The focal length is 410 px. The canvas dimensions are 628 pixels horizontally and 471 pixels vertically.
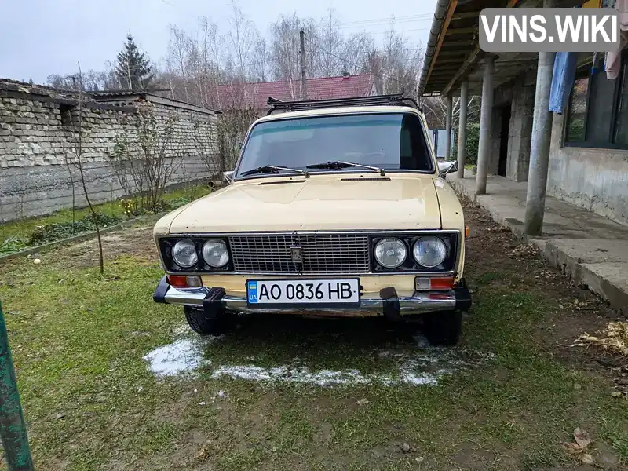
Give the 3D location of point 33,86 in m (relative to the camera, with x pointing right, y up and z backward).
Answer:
(-5.81, 3.08, -8.56)

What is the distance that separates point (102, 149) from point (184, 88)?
23.3 metres

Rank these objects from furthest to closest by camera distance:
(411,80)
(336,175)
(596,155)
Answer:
(411,80) > (596,155) > (336,175)

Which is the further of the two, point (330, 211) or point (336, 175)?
point (336, 175)

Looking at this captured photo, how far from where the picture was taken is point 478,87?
14.0m

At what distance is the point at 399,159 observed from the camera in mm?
3465

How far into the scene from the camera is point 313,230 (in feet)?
7.95

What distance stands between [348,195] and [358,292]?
0.71 m

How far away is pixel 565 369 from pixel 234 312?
2153mm

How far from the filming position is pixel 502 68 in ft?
32.0

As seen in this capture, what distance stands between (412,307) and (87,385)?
2.17m

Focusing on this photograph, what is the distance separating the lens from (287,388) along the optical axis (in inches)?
101

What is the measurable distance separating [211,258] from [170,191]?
37.5 ft

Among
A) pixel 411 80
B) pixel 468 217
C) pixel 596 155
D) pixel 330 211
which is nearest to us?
pixel 330 211

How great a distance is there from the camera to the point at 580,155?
23.0ft

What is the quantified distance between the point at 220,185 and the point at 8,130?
5.54 meters

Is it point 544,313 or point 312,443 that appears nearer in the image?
point 312,443

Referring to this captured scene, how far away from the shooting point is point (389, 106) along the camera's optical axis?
12.7 ft

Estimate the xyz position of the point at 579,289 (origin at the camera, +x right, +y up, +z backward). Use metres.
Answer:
(2.43, -0.49, -3.78)

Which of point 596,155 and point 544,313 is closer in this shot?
point 544,313

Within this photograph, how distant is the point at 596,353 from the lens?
110 inches

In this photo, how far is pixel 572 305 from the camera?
11.6ft

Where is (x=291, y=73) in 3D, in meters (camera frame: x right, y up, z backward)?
(-1.79, 13.00, -33.19)
